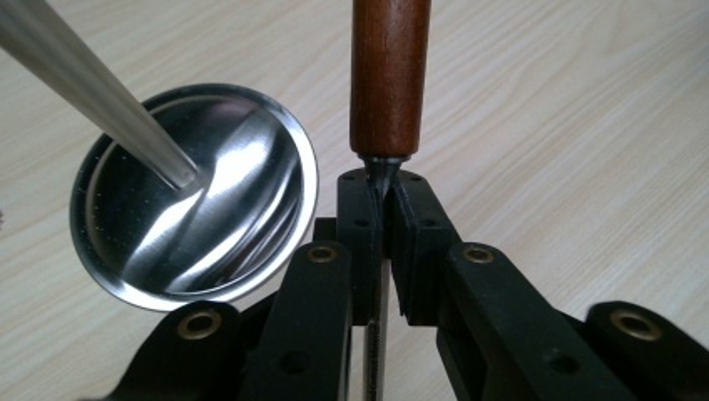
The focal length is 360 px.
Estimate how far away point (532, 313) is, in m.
0.060
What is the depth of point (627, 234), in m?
0.210
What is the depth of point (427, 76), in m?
0.251
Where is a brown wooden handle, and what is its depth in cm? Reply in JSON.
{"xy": [390, 29], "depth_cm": 8.3}
